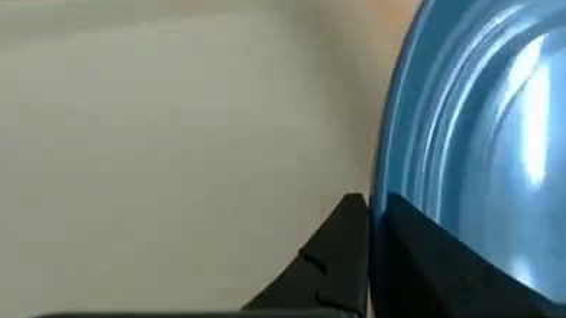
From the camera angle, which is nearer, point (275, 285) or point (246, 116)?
point (275, 285)

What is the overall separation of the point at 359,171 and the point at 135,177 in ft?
0.401

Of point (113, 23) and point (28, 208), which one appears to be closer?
point (28, 208)

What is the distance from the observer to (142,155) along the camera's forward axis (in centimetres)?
26.8

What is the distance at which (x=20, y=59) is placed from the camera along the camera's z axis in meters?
0.292

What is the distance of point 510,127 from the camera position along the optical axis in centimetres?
13.1

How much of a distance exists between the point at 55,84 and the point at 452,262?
0.896 ft

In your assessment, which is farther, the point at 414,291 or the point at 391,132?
the point at 391,132

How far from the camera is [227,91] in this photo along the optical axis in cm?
28.9

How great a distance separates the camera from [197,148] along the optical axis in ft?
0.888

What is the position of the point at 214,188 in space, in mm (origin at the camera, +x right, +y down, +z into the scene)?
(-36, 16, 260)

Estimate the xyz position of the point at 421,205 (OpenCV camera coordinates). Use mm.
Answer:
(35, 12, 118)

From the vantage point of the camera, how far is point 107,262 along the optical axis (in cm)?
24.0

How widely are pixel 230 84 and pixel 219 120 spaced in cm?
2.7

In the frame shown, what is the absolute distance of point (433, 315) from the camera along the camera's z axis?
0.062 metres

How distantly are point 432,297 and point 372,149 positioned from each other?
21.4 centimetres

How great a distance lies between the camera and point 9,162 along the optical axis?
10.31 inches

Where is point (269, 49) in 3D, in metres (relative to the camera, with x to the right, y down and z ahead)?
(-0.008, -0.071, 0.304)

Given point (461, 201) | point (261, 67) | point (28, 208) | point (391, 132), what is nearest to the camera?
point (391, 132)

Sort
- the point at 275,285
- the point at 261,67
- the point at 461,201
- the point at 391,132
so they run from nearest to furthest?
the point at 275,285 → the point at 391,132 → the point at 461,201 → the point at 261,67

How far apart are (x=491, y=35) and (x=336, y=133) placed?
15.3 centimetres

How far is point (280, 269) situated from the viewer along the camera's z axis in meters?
0.240

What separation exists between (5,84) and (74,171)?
0.240ft
